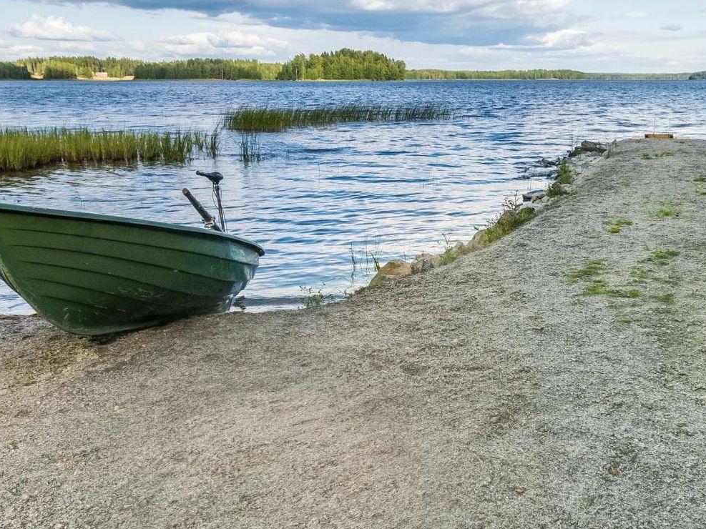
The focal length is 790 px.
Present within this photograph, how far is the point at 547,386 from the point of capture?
5.70 metres

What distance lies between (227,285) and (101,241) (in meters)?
1.76

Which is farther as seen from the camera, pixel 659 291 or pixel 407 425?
pixel 659 291

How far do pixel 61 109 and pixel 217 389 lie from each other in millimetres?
62848

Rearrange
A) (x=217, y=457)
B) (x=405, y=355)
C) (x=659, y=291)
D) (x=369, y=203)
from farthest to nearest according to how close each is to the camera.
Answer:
(x=369, y=203) > (x=659, y=291) > (x=405, y=355) > (x=217, y=457)

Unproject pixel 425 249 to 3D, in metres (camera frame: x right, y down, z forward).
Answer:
(1.33, -0.26, 14.08)

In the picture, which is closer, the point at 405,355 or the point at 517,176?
the point at 405,355

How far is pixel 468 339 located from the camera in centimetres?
695

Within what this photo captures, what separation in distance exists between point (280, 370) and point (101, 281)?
1730 millimetres

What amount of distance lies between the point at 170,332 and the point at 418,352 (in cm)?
248

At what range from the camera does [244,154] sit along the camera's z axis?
2911 centimetres

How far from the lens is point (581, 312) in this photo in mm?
7566

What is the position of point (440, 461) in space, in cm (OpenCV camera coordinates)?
(53, 117, 463)

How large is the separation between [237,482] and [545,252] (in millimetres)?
6895

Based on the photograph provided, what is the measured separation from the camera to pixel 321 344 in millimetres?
7109

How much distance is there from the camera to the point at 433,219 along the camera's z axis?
56.8 feet

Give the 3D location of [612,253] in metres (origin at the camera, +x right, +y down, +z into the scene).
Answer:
(3.44, -0.14, 10.12)

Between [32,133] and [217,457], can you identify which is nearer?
[217,457]

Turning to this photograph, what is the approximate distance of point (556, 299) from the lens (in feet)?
26.6

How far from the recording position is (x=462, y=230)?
15995 millimetres

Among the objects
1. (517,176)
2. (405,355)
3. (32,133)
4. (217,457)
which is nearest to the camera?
(217,457)

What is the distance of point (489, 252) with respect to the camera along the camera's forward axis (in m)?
10.8

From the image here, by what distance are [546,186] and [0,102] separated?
6886 cm
